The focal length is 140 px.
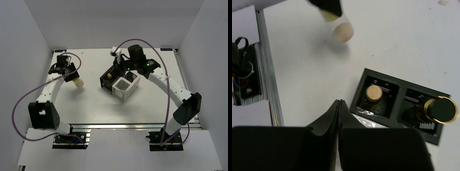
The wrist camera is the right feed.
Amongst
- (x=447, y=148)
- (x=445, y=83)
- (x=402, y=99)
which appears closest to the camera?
(x=402, y=99)

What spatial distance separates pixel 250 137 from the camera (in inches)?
1.26

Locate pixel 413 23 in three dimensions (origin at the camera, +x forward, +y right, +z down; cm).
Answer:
(48.0, 23.3, -22.2)

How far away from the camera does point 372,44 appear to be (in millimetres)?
478

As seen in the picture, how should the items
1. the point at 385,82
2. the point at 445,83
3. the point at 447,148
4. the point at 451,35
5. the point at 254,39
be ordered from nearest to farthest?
1. the point at 385,82
2. the point at 447,148
3. the point at 445,83
4. the point at 451,35
5. the point at 254,39

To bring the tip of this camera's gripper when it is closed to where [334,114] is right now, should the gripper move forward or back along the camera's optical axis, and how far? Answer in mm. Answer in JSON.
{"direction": "back", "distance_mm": 47}

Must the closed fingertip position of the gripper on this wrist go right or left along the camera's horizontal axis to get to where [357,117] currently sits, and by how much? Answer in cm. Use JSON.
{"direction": "right", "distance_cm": 3.1}

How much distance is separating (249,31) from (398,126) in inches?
25.33

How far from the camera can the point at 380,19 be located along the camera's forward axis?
500 mm

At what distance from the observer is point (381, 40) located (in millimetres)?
479

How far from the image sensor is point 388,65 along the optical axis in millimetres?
452

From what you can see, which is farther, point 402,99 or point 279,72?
point 279,72

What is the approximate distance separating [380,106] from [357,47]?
0.719 feet

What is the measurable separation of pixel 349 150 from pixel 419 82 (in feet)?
1.501

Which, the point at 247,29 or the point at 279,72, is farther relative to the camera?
the point at 247,29

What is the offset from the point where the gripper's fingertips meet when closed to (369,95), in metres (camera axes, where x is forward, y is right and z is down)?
(0.107, 0.050, -0.001)

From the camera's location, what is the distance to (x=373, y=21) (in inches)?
19.74

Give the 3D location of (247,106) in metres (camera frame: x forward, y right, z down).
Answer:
(0.472, -0.336, 0.065)

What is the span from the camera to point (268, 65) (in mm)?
514

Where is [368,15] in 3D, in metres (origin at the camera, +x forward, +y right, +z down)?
(0.510, 0.081, -0.265)

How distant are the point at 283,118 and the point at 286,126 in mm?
27

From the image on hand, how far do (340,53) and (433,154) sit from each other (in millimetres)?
379

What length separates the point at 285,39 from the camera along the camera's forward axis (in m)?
0.528

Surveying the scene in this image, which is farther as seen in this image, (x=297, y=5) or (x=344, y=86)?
(x=297, y=5)

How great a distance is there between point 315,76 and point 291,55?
0.427 feet

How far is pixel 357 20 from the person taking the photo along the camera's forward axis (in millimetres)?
511

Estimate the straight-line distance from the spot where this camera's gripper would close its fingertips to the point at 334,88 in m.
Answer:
0.308
